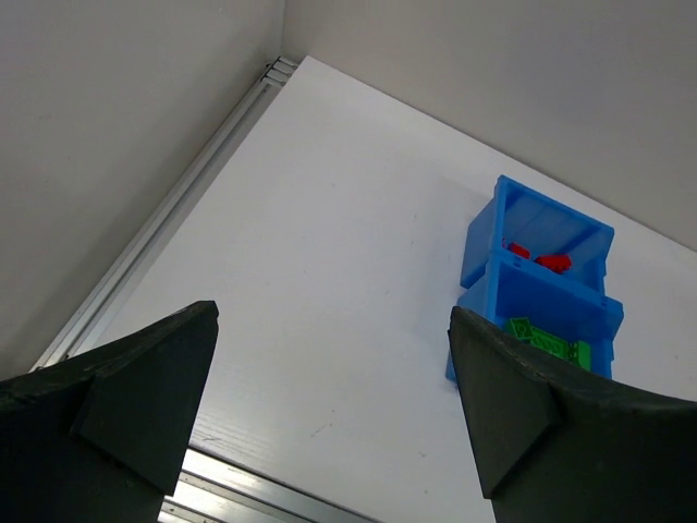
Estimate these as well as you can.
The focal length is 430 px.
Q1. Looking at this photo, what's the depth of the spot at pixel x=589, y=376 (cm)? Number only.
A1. 8.5

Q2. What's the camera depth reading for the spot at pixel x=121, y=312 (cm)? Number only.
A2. 48.2

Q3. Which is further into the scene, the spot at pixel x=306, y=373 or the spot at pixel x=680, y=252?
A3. spot at pixel x=680, y=252

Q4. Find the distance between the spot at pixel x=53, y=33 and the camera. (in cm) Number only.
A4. 31.5

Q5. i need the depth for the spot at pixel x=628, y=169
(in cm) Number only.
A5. 79.9

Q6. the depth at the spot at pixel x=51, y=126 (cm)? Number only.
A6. 35.2

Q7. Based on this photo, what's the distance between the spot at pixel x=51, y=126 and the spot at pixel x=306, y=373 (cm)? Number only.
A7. 35.2

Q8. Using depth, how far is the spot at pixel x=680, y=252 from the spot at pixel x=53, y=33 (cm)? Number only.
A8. 107.1

